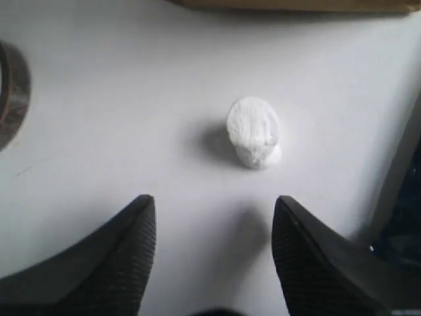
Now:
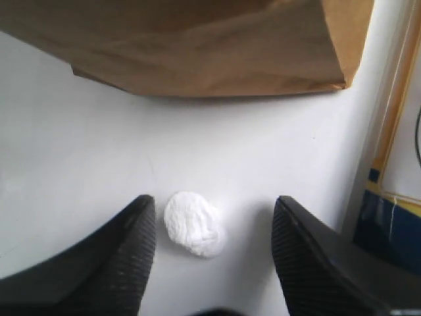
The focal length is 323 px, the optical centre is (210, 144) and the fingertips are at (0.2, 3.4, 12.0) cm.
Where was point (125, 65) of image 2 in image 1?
out of view
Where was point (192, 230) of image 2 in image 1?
[256, 133]
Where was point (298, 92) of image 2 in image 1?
[371, 10]
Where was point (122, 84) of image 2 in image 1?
out of view
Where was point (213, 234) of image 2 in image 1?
[275, 140]
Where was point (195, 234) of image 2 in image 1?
[258, 137]
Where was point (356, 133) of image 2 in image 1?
out of view
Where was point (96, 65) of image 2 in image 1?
out of view
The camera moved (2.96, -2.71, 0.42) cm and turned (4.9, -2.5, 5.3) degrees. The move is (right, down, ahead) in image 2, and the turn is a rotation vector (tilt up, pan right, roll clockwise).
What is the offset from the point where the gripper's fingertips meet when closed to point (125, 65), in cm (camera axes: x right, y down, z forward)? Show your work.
In image 1: out of view, so can't triangulate
Depth: about 10.1 cm
Right of the camera = (x - centre x) * depth / focal length = (125 - 210) * 10.1 / 323 = -2.7 cm
Down from the camera = (y - centre y) * depth / focal length = (65 - 144) * 10.1 / 323 = -2.5 cm
From the fingertips = (right, down, depth) - fingertips = (-2.7, -2.5, 10.1) - (0.2, 3.4, 12.0) = (-2.9, -5.9, -1.9) cm
Is that point where the fingertips would close? no
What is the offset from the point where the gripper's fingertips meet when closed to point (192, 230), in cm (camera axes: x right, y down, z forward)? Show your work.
In image 1: (256, 133)
Lens distortion: small
With the camera's turn undone = (256, 133) rotated by (-4.9, 2.5, -5.3) degrees = (271, 156)
Parallax in x = 271 - 192 = 79 px
Pixels from centre = 271 - 210 = 61 px
Depth = (focal length * move right - pixels from centre * move ahead) / parallax = (323 * 2.96 - 61 * 0.42) / 79 = (956.08 - 25.62) / 79 = 930.46 / 79 = 11.8 cm
Right of the camera = (x - centre x) * depth / focal length = (192 - 210) * 11.8 / 323 = -0.7 cm
Down from the camera = (y - centre y) * depth / focal length = (230 - 144) * 11.8 / 323 = 3.1 cm
From the fingertips = (right, down, depth) - fingertips = (-0.7, 3.1, 11.8) - (0.2, 3.4, 12.0) = (-0.9, -0.3, -0.2) cm
Is that point where the fingertips would close? yes
